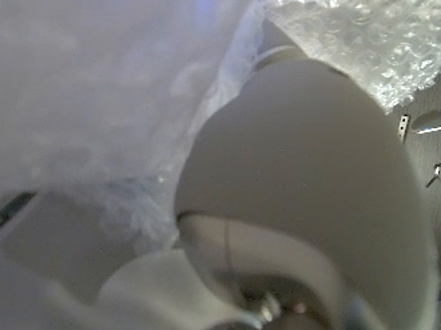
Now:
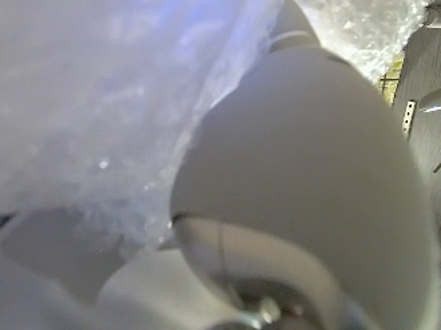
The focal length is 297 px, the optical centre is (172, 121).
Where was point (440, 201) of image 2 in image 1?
[433, 215]
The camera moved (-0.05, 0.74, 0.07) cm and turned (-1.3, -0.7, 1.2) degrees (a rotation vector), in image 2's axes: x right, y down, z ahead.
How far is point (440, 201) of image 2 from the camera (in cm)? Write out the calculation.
In image 1: (433, 215)
Lens distortion: small, but non-square pixels can throw off triangulation
Depth by eye ~ 176.4 cm
